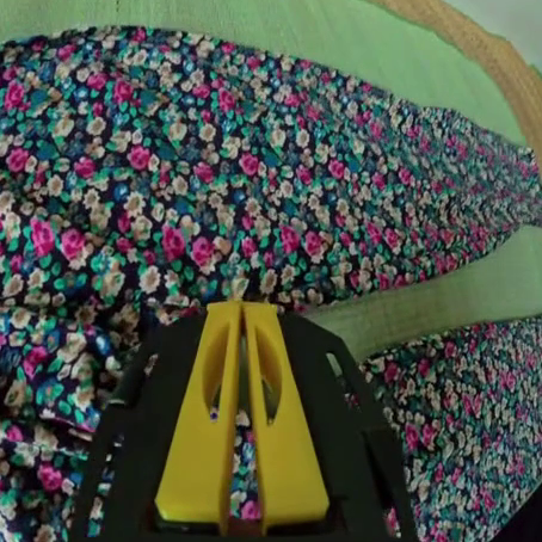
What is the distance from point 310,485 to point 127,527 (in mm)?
39

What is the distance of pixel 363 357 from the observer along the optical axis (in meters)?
0.348

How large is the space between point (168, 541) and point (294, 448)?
35 millimetres

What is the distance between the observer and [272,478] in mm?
63

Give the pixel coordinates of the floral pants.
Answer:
(60, 213)

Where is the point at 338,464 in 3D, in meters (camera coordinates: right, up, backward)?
(0.016, -0.043, -0.066)

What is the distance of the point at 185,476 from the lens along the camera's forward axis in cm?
6.0

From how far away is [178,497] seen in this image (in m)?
0.056

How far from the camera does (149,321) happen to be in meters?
0.265

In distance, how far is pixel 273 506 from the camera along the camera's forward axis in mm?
57

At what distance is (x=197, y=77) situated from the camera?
0.360 metres

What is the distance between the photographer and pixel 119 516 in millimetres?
49

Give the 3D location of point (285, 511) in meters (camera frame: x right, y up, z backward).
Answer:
(0.004, -0.048, -0.056)
